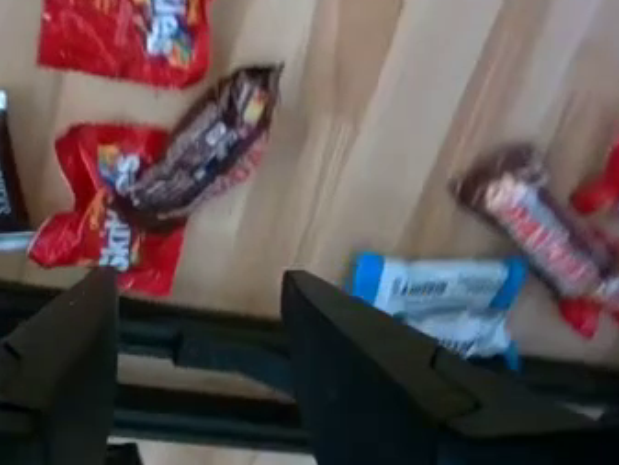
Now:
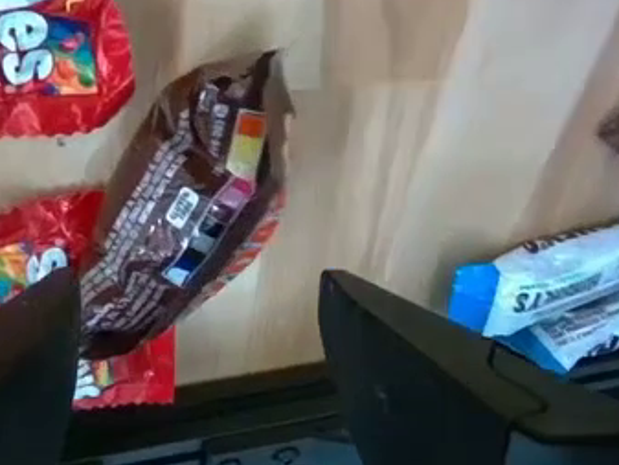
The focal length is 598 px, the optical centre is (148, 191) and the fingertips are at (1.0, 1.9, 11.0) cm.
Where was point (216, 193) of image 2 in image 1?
[235, 128]
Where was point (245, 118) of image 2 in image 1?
[257, 94]
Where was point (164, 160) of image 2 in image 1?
[210, 110]
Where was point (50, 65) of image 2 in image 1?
[170, 47]
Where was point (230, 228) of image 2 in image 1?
[238, 148]
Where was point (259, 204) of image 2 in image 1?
[255, 138]
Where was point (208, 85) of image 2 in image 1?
[242, 74]
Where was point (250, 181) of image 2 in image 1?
[253, 127]
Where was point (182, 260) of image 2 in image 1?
[207, 165]
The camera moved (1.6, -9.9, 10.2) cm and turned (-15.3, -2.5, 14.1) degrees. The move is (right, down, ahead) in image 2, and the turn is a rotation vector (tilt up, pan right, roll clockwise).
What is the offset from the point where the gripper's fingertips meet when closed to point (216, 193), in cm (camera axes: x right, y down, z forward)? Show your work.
In image 1: (235, 128)
Lens distortion: small
With the camera's turn undone = (235, 128) rotated by (15.3, 2.5, -14.1) degrees = (229, -67)
Parallax in y = -67 - 193 = -260 px
Pixels from centre = -67 - 191 = -258 px
Depth = (focal length * move down - pixels from centre * move ahead) / parallax = (598 * (-9.9) - (-258) * 10.2) / (-260) = (-5920.2 - (-2631.6)) / (-260) = -3288.6 / (-260) = 12.6 cm
Right of the camera = (x - centre x) * depth / focal length = (216 - 148) * 12.6 / 598 = 1.4 cm
Down from the camera = (y - centre y) * depth / focal length = (193 - 191) * 12.6 / 598 = 0.0 cm
Offset = (right, down, depth) - fingertips = (1.4, 0.0, 12.6) - (1.0, 1.9, 11.0) = (0.4, -1.9, 1.6) cm
Would closing now pinch that exact spot? no
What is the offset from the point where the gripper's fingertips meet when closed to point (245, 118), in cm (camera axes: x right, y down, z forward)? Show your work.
In image 1: (257, 94)
Lens distortion: small
With the camera's turn undone = (257, 94) rotated by (15.3, 2.5, -14.1) degrees = (245, -112)
Parallax in y = -112 - 118 = -230 px
Pixels from centre = -112 - 191 = -303 px
Depth = (focal length * move down - pixels from centre * move ahead) / parallax = (598 * (-9.9) - (-303) * 10.2) / (-230) = (-5920.2 - (-3090.6)) / (-230) = -2829.6 / (-230) = 12.3 cm
Right of the camera = (x - centre x) * depth / focal length = (245 - 148) * 12.3 / 598 = 2.0 cm
Down from the camera = (y - centre y) * depth / focal length = (118 - 191) * 12.3 / 598 = -1.5 cm
Offset = (right, down, depth) - fingertips = (2.0, -1.5, 12.3) - (1.0, 1.9, 11.0) = (1.0, -3.4, 1.3) cm
Would closing now pinch that exact spot? no
